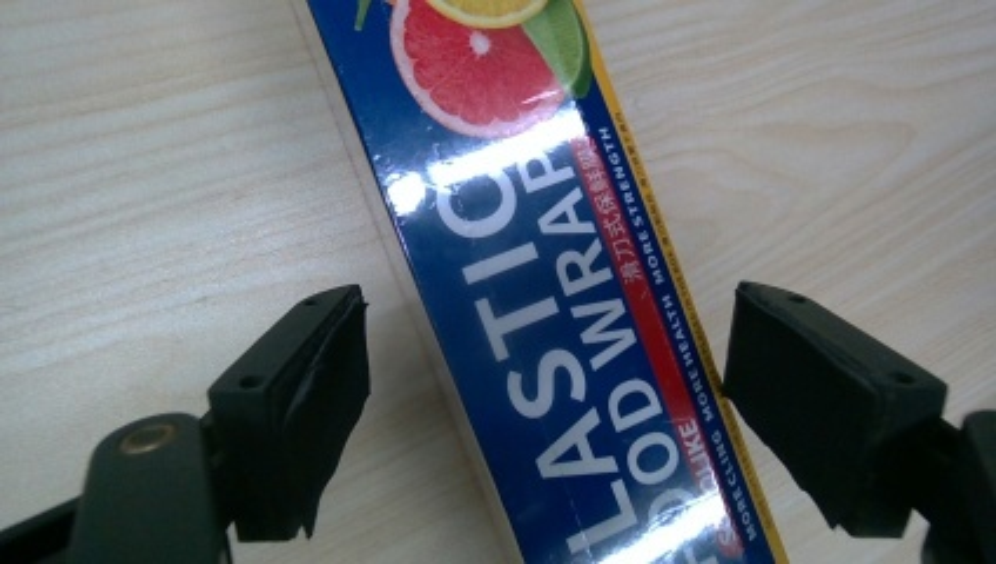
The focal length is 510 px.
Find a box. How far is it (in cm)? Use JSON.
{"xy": [553, 292], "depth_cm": 9.1}
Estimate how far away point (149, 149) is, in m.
0.124
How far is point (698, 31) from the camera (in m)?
0.165
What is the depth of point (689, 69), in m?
0.164
